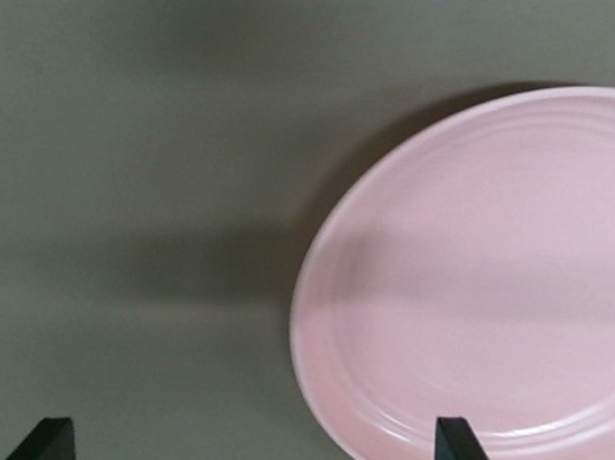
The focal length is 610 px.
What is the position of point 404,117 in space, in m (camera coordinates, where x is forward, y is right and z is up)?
(0.233, 0.037, 0.043)

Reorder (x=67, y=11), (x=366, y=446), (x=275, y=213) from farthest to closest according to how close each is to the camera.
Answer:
(x=366, y=446)
(x=275, y=213)
(x=67, y=11)

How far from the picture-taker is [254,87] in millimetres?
225

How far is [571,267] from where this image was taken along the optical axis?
26.2cm

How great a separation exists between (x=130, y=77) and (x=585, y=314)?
21.6 centimetres

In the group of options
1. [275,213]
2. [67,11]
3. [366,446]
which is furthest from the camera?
[366,446]

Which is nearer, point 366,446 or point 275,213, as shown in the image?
point 275,213

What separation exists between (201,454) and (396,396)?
10.2 centimetres

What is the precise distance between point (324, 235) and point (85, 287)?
109 mm

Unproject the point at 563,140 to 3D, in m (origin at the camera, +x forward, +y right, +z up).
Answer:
(0.231, 0.097, 0.034)

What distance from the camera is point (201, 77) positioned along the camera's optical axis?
0.223 metres

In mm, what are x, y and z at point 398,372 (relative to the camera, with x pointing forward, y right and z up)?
(280, 41, -64)

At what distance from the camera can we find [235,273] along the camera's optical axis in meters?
0.261

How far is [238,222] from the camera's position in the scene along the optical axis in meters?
0.250

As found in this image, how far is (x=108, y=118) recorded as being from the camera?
22.8 cm

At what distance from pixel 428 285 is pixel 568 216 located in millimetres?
64

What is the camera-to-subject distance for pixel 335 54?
22.1 centimetres

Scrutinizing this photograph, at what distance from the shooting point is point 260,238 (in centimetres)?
25.4

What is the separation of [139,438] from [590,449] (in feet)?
0.703

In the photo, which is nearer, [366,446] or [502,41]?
[502,41]

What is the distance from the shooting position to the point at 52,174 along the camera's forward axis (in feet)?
0.778

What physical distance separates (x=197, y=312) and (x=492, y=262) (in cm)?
12.8

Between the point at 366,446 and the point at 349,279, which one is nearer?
the point at 349,279
